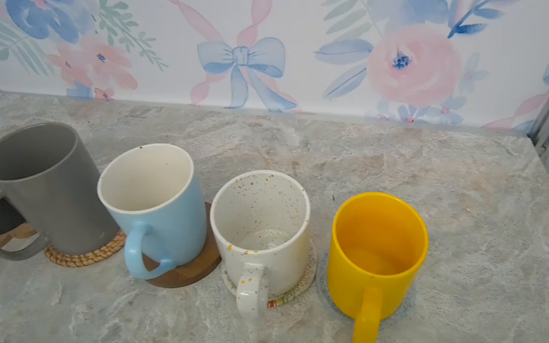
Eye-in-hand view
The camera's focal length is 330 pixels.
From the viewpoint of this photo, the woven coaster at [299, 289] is 34.4 centimeters away.
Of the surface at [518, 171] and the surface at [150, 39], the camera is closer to the surface at [518, 171].
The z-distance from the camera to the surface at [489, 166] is 45.2 centimeters.
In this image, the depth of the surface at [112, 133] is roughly 55.4 centimeters.
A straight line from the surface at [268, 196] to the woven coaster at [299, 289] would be 9.8 centimeters long.
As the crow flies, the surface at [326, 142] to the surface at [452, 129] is 21.5 centimeters.
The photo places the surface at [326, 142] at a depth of 51.0 centimeters.
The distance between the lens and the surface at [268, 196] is 35.0 centimeters.
